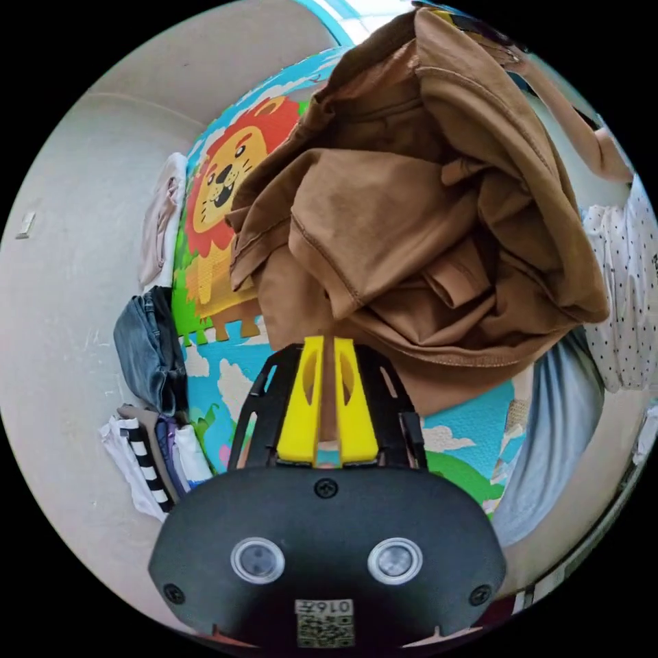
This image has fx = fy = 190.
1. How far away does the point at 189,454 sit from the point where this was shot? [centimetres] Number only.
42.4
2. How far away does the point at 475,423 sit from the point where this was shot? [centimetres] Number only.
17.5
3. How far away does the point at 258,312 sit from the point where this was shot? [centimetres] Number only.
28.7
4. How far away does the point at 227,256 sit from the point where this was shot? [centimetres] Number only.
31.7
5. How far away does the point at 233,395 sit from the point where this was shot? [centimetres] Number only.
34.8
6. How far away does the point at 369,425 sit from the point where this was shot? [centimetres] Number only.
7.0
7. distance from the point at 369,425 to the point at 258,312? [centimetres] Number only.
26.2
